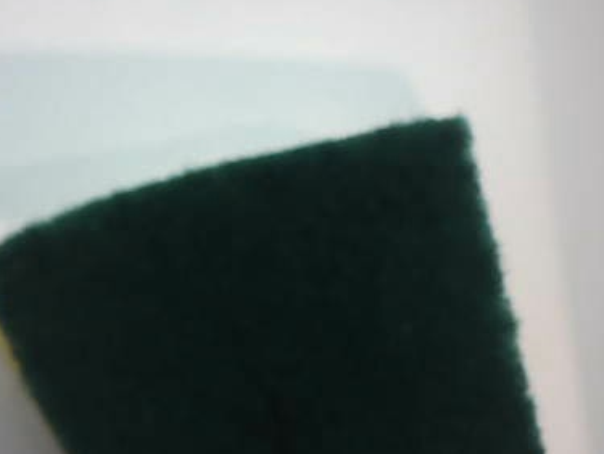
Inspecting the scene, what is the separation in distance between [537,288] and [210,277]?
0.250 ft

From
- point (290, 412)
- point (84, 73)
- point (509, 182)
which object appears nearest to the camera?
point (290, 412)

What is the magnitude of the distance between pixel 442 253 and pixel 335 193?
0.054 feet

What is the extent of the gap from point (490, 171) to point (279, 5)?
5.1 centimetres

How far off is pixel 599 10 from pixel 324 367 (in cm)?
11.0

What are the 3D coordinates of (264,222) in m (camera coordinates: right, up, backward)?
(-0.005, 0.001, -0.091)

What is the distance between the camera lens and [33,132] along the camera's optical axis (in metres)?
0.116

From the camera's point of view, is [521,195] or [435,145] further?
[521,195]

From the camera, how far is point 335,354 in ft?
0.298

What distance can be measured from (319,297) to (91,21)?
0.209 feet

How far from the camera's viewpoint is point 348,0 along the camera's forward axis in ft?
0.449

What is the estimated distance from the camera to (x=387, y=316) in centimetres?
9.3

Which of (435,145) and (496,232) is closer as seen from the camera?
(435,145)

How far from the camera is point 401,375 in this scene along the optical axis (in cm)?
9.3

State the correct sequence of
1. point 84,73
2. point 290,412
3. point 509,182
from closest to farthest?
point 290,412 → point 84,73 → point 509,182

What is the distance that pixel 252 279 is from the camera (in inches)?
3.51

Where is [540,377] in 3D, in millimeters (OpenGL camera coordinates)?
(45, -28, -136)

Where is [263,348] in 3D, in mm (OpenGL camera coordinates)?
(-5, -15, -89)

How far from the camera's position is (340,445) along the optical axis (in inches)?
3.57

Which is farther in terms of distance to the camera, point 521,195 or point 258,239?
point 521,195

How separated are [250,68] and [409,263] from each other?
0.052 meters

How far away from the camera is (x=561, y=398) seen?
0.136 m

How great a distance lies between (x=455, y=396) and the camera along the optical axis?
0.311 feet
